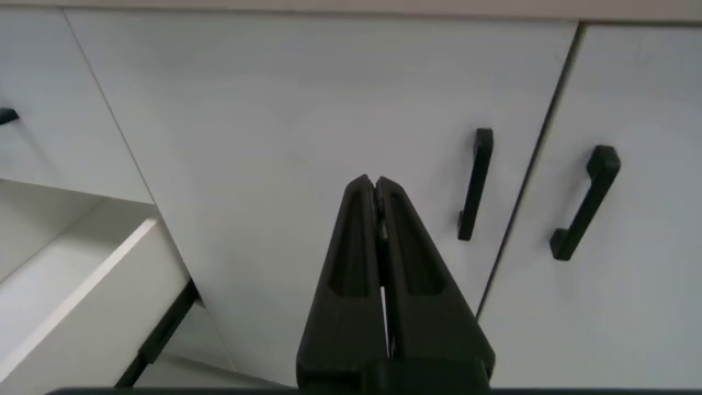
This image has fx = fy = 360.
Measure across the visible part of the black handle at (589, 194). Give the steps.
Physical span ≈ 10.2 cm
Opposite edges: (558, 259), (612, 147)
Span in pixels = sqrt((612 - 558)^2 + (259 - 147)^2) = 124 px
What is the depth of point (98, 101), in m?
0.354
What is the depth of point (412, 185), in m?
0.322
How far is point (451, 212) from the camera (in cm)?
33.1
